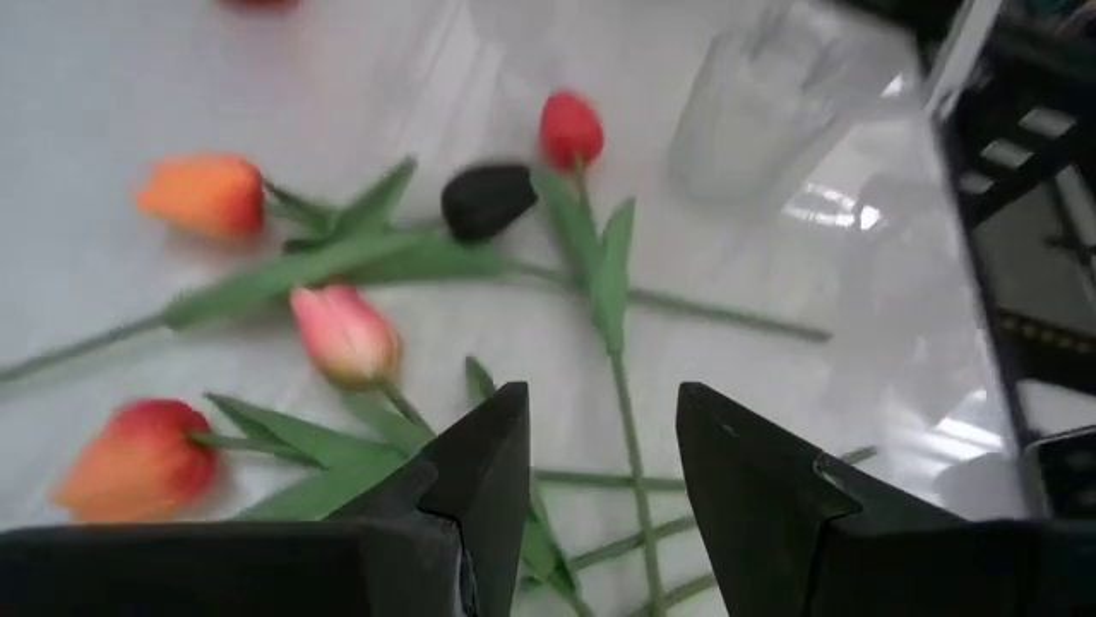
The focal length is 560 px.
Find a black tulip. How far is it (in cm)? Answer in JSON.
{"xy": [488, 196], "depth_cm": 24.7}
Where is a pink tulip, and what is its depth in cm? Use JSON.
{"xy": [348, 335], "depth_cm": 20.1}
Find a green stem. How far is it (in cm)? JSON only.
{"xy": [55, 357], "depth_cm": 19.8}
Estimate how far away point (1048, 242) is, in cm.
179.5
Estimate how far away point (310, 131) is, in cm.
27.8
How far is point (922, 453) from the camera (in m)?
0.276
